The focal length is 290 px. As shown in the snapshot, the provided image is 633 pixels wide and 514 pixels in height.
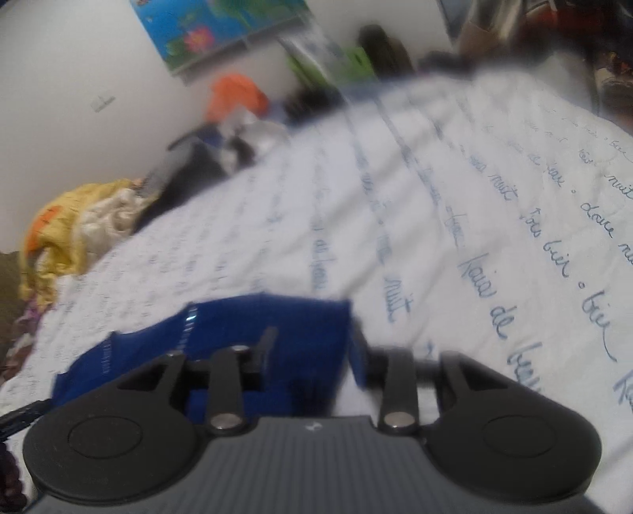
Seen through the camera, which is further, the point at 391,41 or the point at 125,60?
the point at 391,41

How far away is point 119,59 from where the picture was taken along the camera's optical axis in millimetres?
1356

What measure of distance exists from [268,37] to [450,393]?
2.529 m

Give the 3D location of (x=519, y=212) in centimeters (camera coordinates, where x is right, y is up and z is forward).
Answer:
(17.4, 4.5, 20.5)

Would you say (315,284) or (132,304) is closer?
(315,284)

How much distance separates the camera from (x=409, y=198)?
28.2 cm

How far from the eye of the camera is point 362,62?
188.6 centimetres

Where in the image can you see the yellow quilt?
(59, 229)

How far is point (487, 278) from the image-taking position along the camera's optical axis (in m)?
0.183

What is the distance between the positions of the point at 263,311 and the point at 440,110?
0.410m

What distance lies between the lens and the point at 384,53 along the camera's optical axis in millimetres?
1893

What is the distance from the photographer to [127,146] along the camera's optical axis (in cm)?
171.2

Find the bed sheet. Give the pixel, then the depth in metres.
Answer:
(454, 206), 0.247 metres

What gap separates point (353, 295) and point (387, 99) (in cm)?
47.3

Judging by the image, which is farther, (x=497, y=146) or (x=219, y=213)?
(x=219, y=213)

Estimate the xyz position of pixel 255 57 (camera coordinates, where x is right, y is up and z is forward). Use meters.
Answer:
(-0.466, 1.608, 1.822)

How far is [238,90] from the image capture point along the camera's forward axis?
1.233m

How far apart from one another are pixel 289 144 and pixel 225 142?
0.225 metres

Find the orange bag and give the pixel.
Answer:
(237, 94)

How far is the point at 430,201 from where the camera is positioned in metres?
0.266
